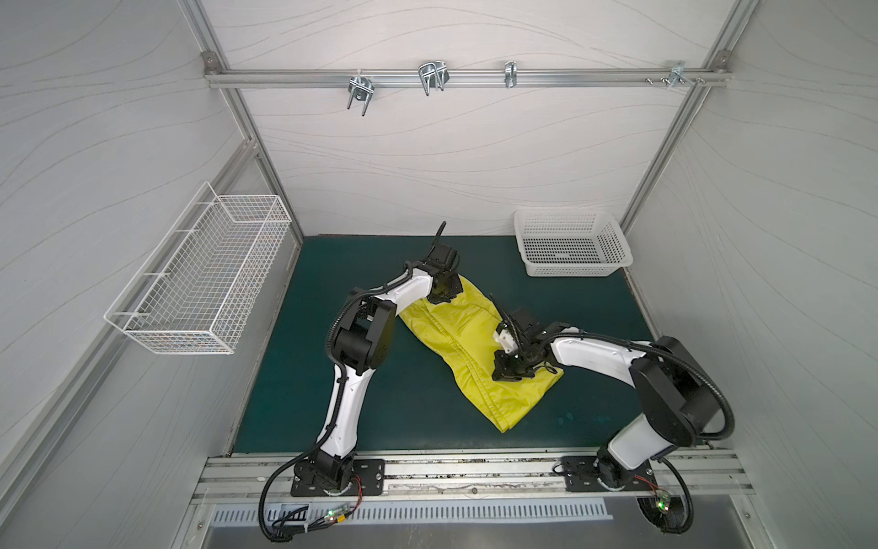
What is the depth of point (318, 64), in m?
0.822
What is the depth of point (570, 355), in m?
0.614
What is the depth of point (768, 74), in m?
0.690
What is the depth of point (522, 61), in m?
0.802
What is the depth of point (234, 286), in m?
0.607
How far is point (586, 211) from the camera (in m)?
1.189
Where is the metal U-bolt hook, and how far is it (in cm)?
(361, 88), 80.5 cm
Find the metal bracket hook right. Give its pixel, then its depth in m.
(677, 71), 0.778 m
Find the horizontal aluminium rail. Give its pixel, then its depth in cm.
(683, 77), 75.6 cm
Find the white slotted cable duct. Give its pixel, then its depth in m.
(605, 511), 0.716 m
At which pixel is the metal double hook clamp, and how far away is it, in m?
(435, 75), 0.782 m
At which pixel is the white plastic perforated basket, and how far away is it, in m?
(591, 243), 1.214 m
